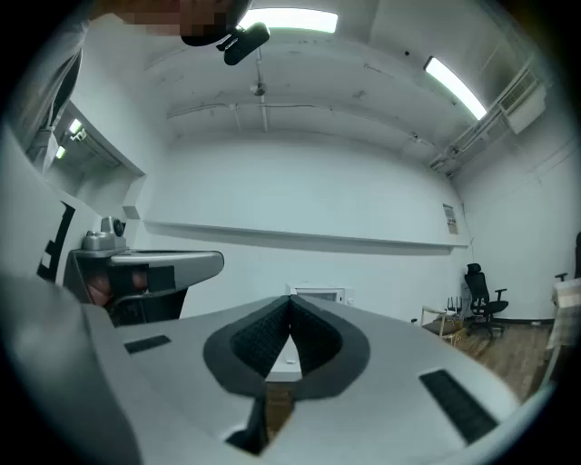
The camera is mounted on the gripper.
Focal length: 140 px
What depth does the camera see the spot at pixel column 298, row 149 at? Give it in metres. Answer in a sentence.
=> The z-distance from the camera to the spot at pixel column 298, row 149 is 1.54 m.
Quick one: depth of the spot at pixel column 222, row 253? Give it in metres. Answer in a sentence.
=> The spot at pixel column 222, row 253 is at a depth of 1.34 m.
What's the depth to the spot at pixel column 261, row 164? Give it in metres. Answer in a sentence.
=> The distance between the lens and the spot at pixel column 261, row 164 is 1.46 m.
I'd like the distance from the camera to the spot at pixel column 286, row 123. Give it in metres. Answer in a sentence.
=> The distance between the lens and the spot at pixel column 286, row 123 is 1.54 m.
If you measured straight from the spot at pixel column 298, row 149 to the spot at pixel column 286, row 123 with a ruler, what would you get? Give it in metres. Answer in a sentence.
=> Measured point to point, the spot at pixel column 298, row 149 and the spot at pixel column 286, row 123 are 0.45 m apart.
Give the 3D distance separating the spot at pixel column 356, row 217 and the spot at pixel column 273, row 201. Give it in metres. Answer in a sentence.
=> The Euclidean distance from the spot at pixel column 356, row 217 to the spot at pixel column 273, row 201 measures 0.87 m.
